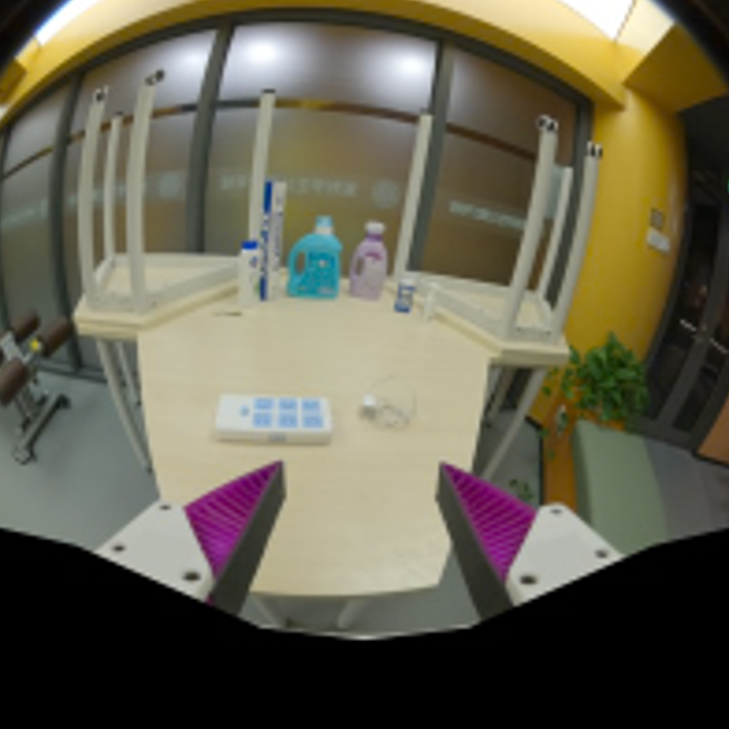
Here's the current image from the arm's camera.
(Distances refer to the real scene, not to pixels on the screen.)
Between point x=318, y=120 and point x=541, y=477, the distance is 2.02 m.
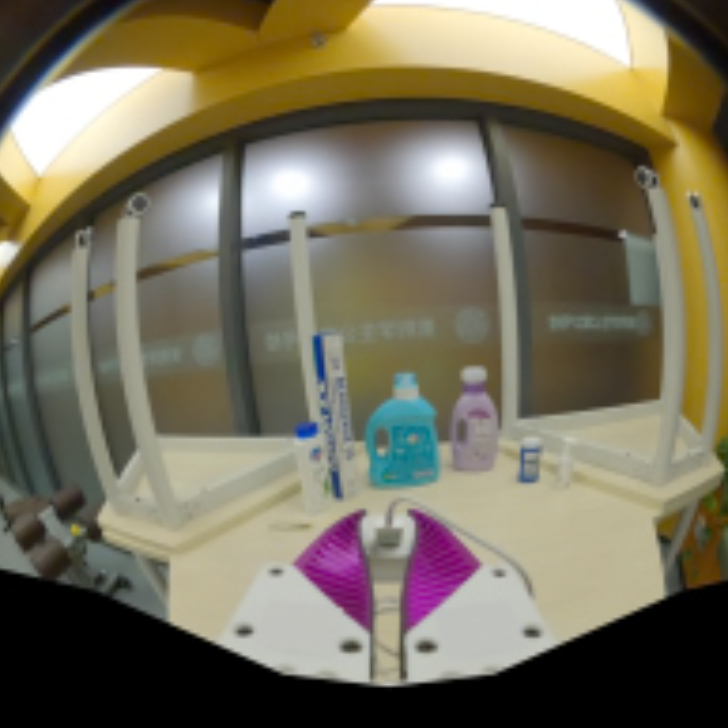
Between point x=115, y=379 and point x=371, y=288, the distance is 1.27 m.
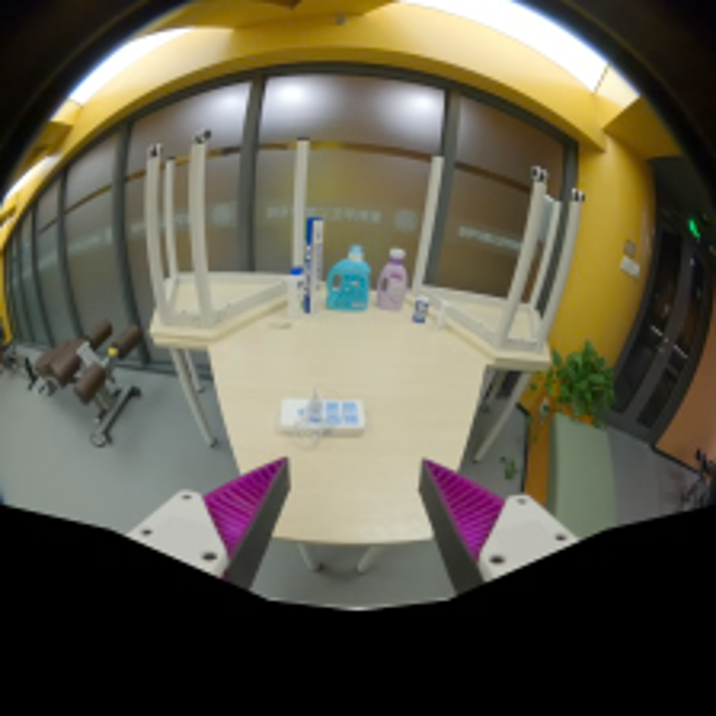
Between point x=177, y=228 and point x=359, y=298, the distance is 1.17 m.
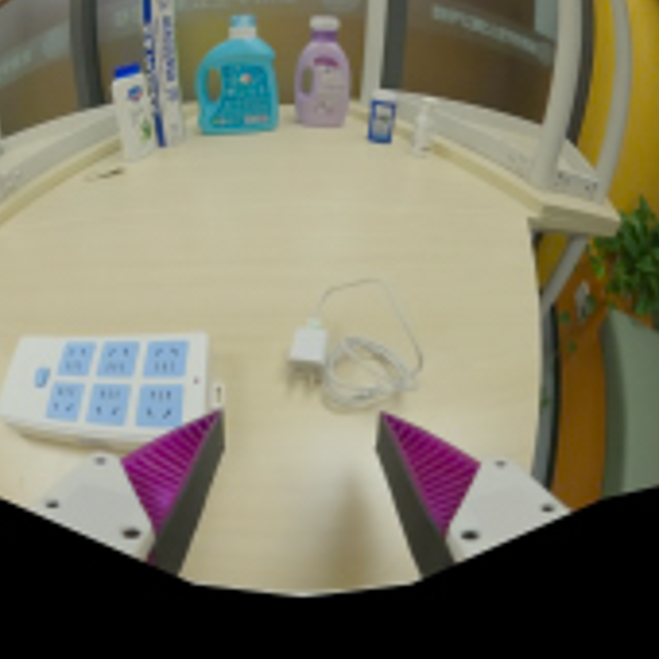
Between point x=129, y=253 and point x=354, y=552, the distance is 0.39 m.
